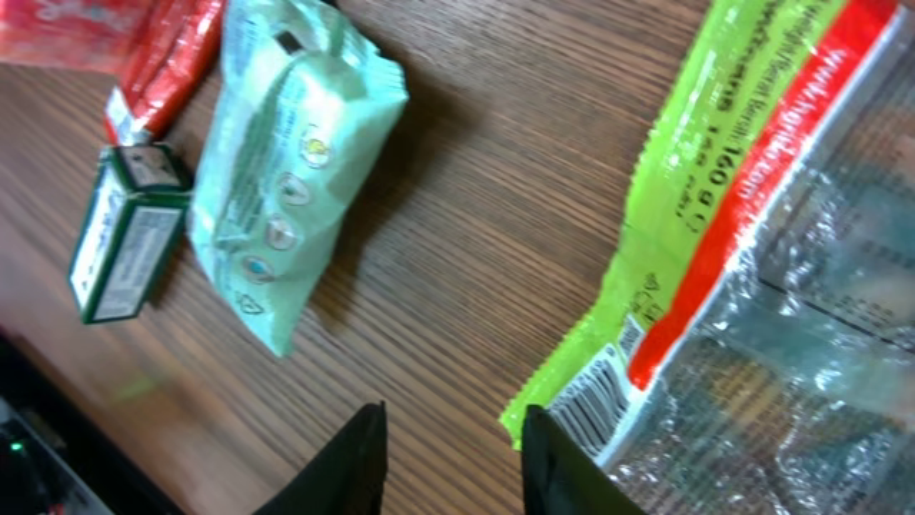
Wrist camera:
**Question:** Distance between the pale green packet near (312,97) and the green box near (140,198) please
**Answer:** About 10.9 cm

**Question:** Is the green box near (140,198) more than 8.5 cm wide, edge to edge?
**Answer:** No

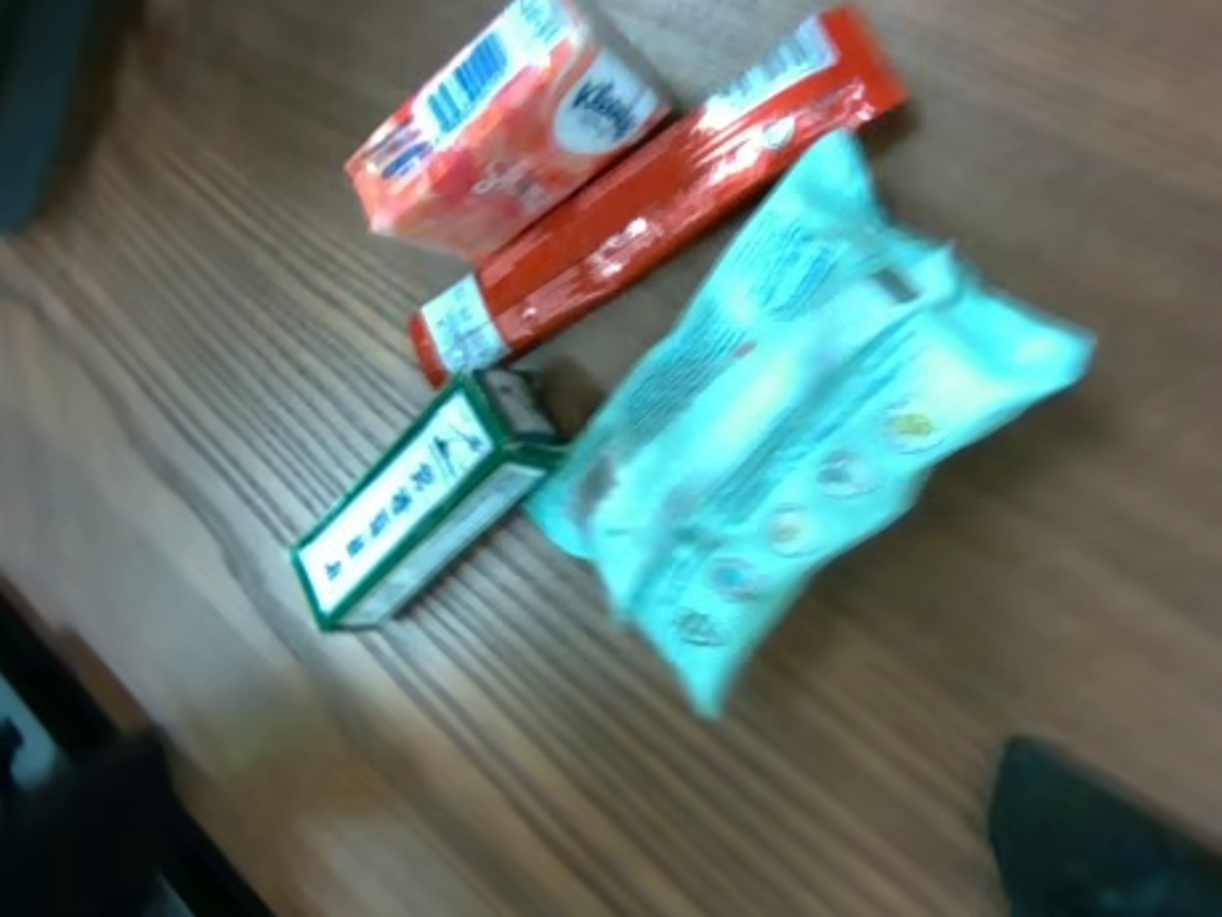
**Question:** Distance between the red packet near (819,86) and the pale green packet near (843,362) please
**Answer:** About 7.5 cm

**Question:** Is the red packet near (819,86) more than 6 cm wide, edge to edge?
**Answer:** No

